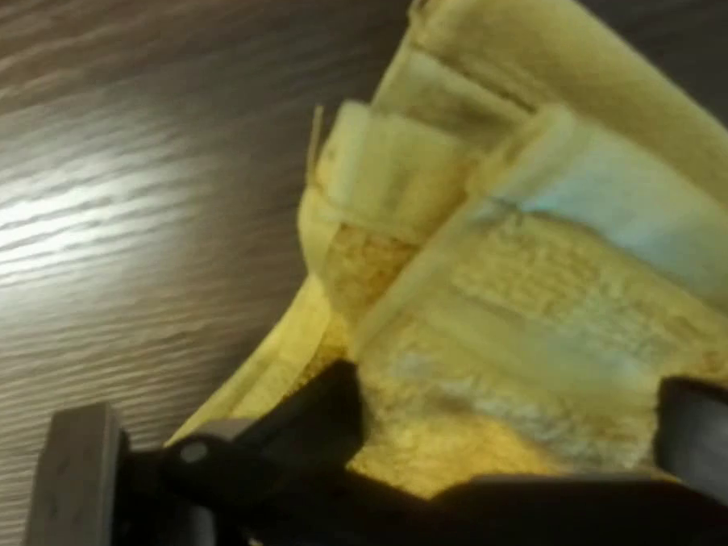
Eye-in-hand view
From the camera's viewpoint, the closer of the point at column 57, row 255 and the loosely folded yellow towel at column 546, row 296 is the loosely folded yellow towel at column 546, row 296.
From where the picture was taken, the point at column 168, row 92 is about 11.7 centimeters away.
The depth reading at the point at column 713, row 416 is 11.3 centimeters.
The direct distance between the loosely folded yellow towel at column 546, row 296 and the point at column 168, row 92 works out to 8.4 centimeters.
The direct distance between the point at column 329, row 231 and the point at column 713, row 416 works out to 8.5 centimeters.
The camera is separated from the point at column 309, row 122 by 11.5 centimeters.
